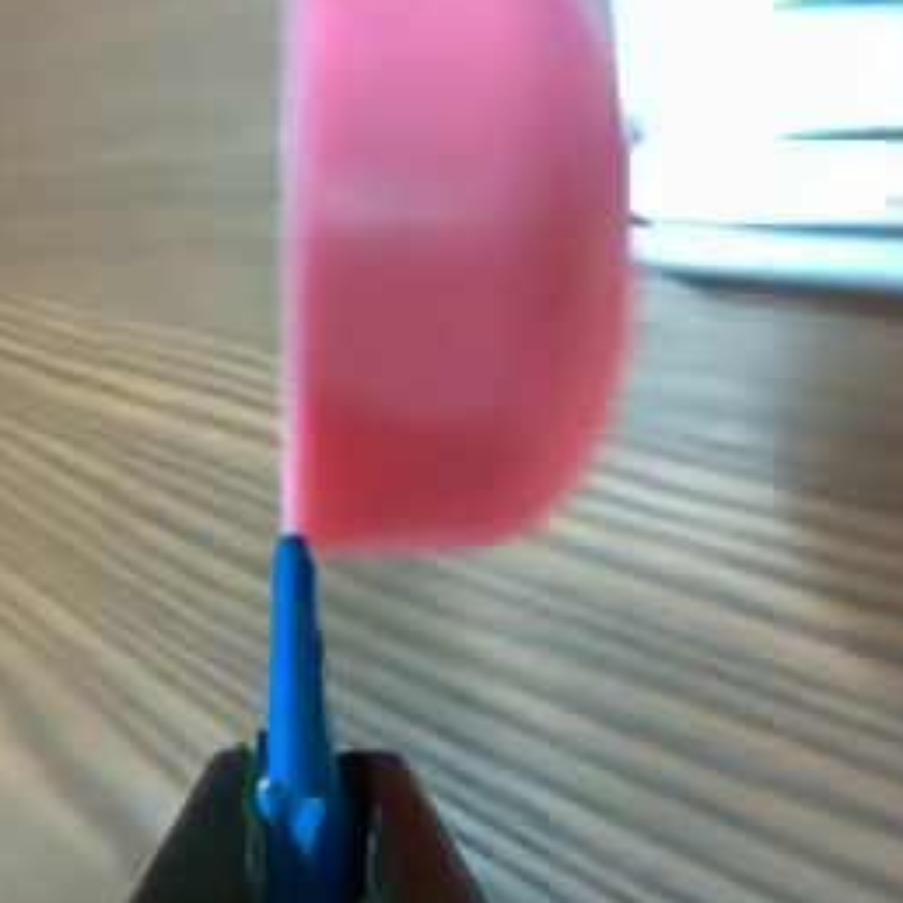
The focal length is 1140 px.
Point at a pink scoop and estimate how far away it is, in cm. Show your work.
Pixel: (453, 110)
Opposite edges: (288, 232), (624, 232)
Apparent size = 624 - 288 = 336 px
Actual size ≈ 3.1 cm
Distance = focal length · actual size / apparent size = 1140 · 3.1 / 336 = 10.5 cm
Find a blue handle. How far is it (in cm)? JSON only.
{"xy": [299, 792], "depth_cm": 8.0}
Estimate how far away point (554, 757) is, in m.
0.22
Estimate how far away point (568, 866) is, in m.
0.21
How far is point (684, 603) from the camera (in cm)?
20.3
